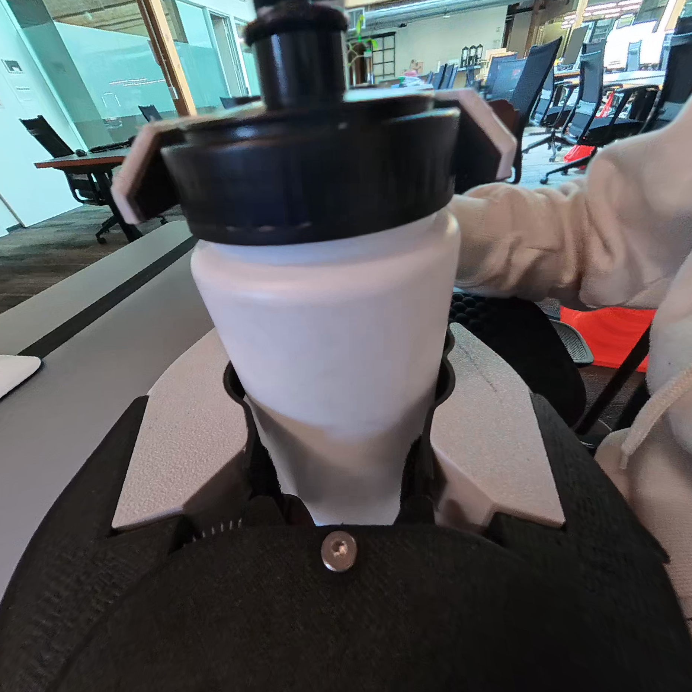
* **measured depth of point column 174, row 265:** 550 mm
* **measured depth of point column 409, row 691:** 37 mm
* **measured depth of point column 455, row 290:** 357 mm
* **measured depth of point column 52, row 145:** 2417 mm
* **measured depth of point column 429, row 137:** 51 mm
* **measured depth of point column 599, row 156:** 251 mm
